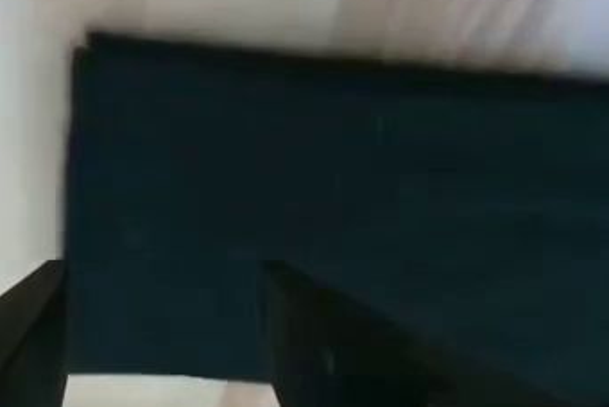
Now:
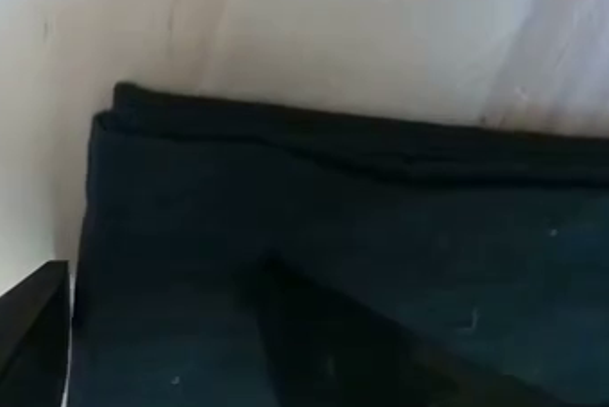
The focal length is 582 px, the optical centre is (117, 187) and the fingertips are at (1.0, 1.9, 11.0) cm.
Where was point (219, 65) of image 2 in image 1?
[153, 18]
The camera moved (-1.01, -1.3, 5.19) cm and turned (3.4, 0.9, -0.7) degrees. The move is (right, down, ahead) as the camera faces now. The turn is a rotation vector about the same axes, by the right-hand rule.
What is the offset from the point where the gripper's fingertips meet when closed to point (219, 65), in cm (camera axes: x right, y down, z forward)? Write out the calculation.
In image 1: (153, 18)
Lens distortion: small
Corrected for the turn = (153, 18) rotated by (-3.4, -0.9, 0.7) degrees = (145, 55)
Parallax in x = 145 − 219 = -74 px
Pixels from centre = 145 − 117 = 28 px
Depth = (focal length × move right − pixels from centre × move ahead) ÷ parallax = (582 × (-1.01) − 28 × 5.19) ÷ (-74) = (-587.82 − 145.32) ÷ (-74) = -733.14 ÷ (-74) = 9.9 cm
Right of the camera = (x − centre x) × depth ÷ focal length = (219 − 117) × 9.9 ÷ 582 = 1.7 cm
Down from the camera = (y − centre y) × depth ÷ focal length = (65 − 187) × 9.9 ÷ 582 = -2.1 cm
Offset = (right, down, depth) − fingertips = (1.7, -2.1, 9.9) − (1.0, 1.9, 11.0) = (0.7, -4.0, -1.1) cm
Between the fingers? no
